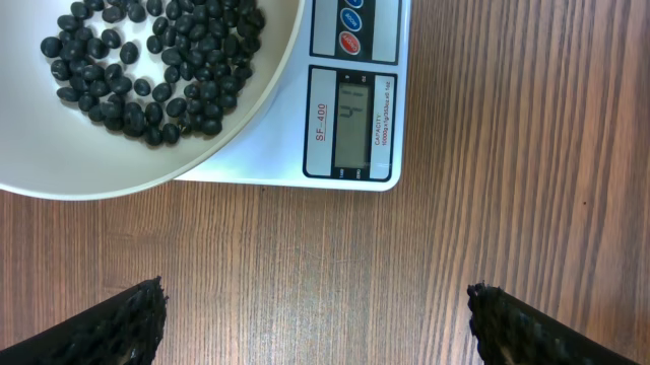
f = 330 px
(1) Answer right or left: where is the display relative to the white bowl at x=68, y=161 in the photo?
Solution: right
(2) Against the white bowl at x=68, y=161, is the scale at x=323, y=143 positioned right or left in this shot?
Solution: right
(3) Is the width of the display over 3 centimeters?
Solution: no
